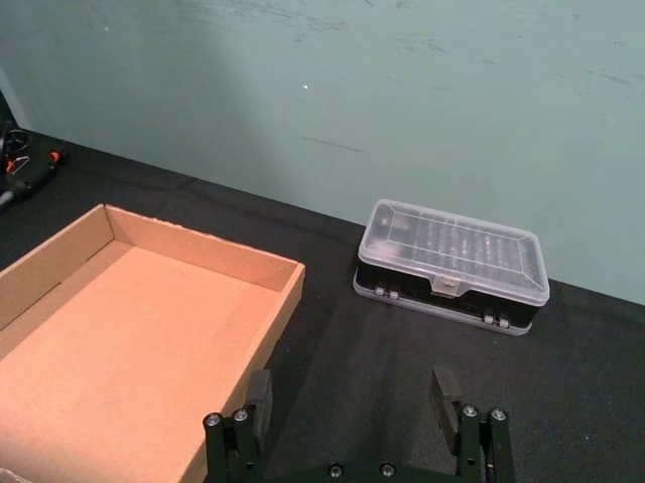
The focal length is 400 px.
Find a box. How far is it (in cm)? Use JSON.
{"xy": [456, 267], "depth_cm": 32.8}
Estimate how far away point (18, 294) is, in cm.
29.9
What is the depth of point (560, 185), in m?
0.575
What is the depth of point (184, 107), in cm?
73.8
